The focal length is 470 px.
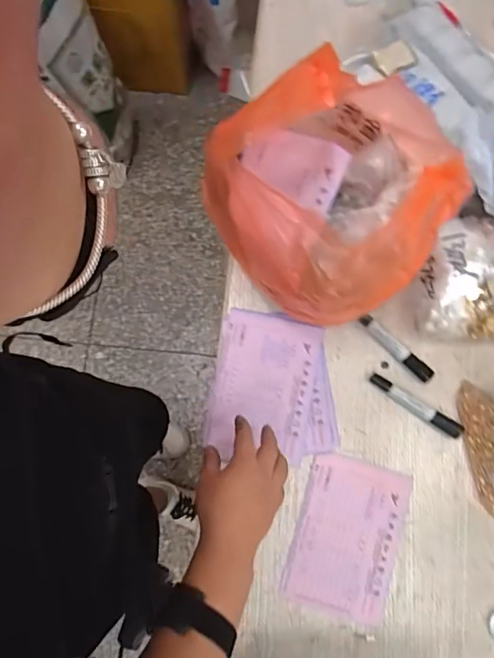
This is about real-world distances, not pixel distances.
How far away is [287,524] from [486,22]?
841mm

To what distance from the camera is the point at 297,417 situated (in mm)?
624

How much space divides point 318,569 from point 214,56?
4.829 ft

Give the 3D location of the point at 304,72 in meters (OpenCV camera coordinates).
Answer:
(0.054, -0.239, 0.447)

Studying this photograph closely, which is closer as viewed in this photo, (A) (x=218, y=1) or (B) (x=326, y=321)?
(B) (x=326, y=321)

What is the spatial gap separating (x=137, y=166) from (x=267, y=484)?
1284mm

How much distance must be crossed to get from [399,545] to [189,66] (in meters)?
1.57

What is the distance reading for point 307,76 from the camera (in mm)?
446

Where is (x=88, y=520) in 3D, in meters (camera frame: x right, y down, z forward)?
(-0.187, 0.226, 0.546)

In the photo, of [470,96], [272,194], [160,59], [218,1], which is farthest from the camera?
[160,59]

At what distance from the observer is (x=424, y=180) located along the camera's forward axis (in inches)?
18.24

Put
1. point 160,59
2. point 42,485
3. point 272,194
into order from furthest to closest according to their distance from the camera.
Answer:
point 160,59, point 42,485, point 272,194

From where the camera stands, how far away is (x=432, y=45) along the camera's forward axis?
2.103ft

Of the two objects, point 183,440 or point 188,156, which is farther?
point 188,156

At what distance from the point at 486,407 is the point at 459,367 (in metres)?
0.06

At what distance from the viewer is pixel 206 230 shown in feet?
4.89

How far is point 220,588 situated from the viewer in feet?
1.33

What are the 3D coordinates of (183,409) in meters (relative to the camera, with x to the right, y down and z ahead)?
(-0.185, 0.238, 1.369)

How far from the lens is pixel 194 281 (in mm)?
1451

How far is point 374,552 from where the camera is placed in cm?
59.4

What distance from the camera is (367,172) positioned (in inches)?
22.05

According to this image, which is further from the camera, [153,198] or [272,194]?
[153,198]

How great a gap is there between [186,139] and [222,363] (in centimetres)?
114.5
